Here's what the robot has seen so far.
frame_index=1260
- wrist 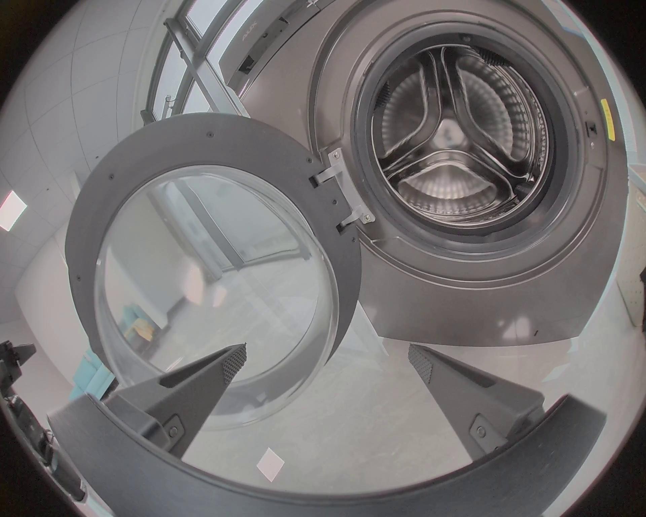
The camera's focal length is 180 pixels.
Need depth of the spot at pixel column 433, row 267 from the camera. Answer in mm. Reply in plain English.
Around 276 millimeters.
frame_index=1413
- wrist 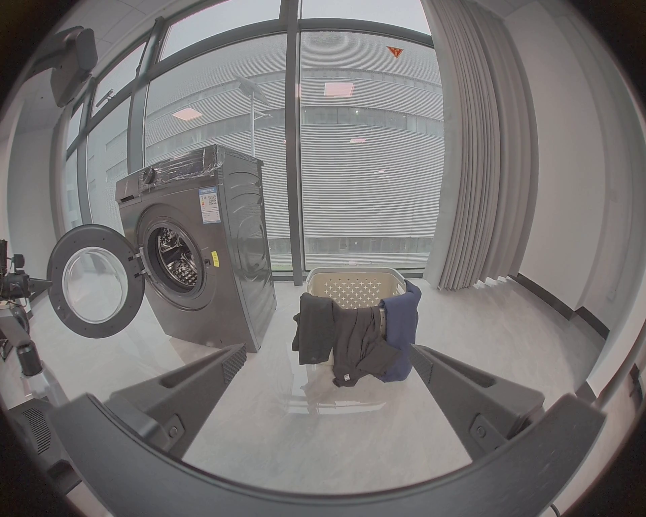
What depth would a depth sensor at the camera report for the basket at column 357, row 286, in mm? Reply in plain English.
It's about 782 millimeters away.
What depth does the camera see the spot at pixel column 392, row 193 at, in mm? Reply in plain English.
Depth: 1182 millimeters.
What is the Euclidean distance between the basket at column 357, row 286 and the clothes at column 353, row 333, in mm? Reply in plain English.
Around 270 millimeters.
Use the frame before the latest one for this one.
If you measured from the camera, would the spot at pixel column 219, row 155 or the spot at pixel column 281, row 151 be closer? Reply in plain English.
The spot at pixel column 219, row 155, it seems.
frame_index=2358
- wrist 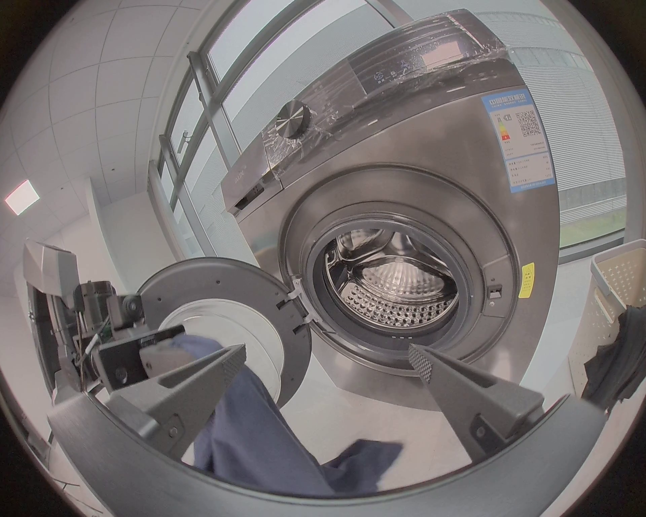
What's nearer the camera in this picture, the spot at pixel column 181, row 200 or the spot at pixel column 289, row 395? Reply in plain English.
Closer: the spot at pixel column 289, row 395
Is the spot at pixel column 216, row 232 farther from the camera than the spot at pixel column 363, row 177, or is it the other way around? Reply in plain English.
That would be the spot at pixel column 216, row 232.
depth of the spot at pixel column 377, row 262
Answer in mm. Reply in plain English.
Depth: 606 millimeters.
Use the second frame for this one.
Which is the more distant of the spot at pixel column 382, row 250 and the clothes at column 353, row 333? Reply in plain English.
My answer is the spot at pixel column 382, row 250.
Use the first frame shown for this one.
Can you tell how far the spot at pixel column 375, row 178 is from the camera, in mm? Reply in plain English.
Looks like 239 millimeters.
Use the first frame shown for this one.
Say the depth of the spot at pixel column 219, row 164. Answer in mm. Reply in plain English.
Its depth is about 167 millimeters.
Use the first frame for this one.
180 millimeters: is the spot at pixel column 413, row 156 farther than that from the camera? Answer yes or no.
yes
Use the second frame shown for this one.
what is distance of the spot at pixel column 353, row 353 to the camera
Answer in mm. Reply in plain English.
Close to 579 millimeters.
